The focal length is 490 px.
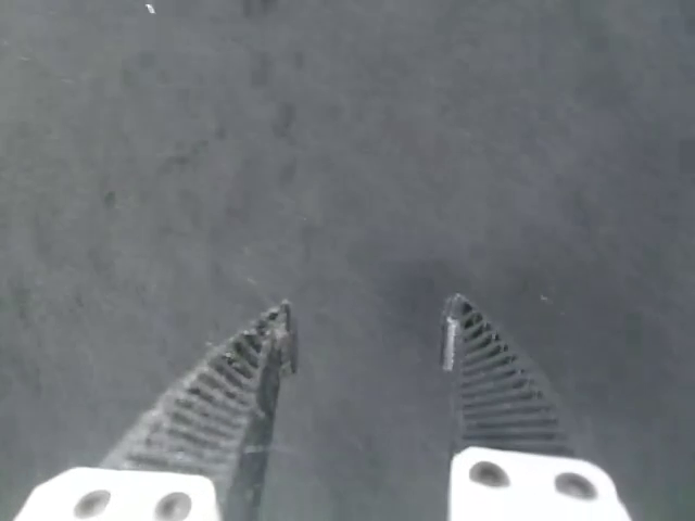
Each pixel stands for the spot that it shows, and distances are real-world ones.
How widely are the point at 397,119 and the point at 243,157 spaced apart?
0.182 feet

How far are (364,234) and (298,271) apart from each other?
0.027 meters

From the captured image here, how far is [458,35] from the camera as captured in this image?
0.172m

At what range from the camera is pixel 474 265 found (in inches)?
6.88

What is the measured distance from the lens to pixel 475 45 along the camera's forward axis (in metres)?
0.173

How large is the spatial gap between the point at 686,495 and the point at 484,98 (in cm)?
16.1

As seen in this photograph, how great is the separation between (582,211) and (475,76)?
61mm

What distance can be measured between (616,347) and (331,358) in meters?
0.102

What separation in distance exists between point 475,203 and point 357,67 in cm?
6.3

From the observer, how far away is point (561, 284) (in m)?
0.176

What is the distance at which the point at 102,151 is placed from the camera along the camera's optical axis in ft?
0.559

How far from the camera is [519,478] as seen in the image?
0.075 m

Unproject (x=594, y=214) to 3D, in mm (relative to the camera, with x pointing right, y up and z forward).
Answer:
(90, 14, 176)

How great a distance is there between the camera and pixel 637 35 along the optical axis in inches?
6.85

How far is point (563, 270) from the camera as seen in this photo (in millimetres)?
176

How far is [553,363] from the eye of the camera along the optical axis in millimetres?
176

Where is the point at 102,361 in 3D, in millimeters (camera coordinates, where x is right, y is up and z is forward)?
(-83, -38, 172)

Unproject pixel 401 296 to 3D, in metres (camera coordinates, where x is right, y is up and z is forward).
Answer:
(0.021, -0.015, 0.174)
